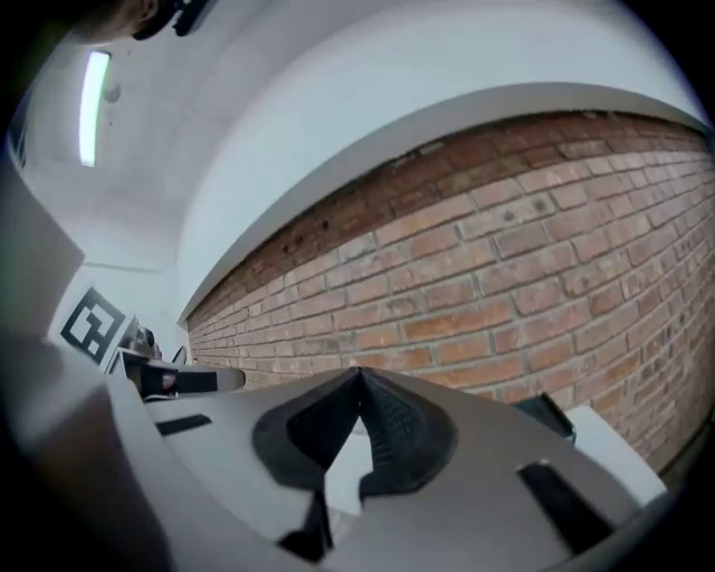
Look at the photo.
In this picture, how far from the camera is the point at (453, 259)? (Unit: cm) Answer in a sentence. The point at (453, 259) sits 33.0cm from the camera.
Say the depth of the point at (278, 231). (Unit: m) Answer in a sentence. Looking through the camera, the point at (278, 231) is about 0.616m away.
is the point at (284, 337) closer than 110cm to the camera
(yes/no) Yes.
